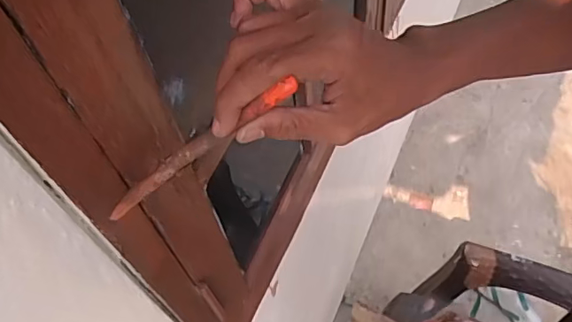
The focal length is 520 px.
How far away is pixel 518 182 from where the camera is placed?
6.455 ft

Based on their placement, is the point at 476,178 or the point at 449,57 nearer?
the point at 449,57

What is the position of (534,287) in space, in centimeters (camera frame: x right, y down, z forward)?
(53.2, 27.2, 110.7)

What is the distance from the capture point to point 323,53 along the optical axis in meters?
0.254

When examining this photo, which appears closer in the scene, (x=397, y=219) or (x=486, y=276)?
(x=486, y=276)

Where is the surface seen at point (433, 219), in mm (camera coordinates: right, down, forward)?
(535, 214, 1877)

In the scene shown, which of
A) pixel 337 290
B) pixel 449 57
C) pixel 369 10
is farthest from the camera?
pixel 337 290

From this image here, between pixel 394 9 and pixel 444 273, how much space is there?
62.3cm

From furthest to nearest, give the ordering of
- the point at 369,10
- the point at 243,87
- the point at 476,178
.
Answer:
the point at 476,178
the point at 369,10
the point at 243,87

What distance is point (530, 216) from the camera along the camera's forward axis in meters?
1.985

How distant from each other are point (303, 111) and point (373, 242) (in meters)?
1.575

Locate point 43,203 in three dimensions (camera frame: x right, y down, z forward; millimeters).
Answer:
(-141, 25, 300)

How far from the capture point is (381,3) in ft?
3.124

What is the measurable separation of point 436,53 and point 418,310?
41.13 inches

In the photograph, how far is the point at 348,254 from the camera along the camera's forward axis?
177.1 cm

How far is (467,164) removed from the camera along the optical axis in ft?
6.260

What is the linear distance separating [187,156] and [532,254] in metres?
1.813

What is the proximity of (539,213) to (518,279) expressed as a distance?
39.51 inches

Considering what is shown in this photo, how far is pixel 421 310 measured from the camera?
1.241 m

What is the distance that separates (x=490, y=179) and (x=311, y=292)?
81.1 cm

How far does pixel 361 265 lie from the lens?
1779 millimetres

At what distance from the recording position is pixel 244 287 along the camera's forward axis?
70.3 cm

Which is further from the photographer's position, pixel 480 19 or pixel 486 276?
pixel 486 276
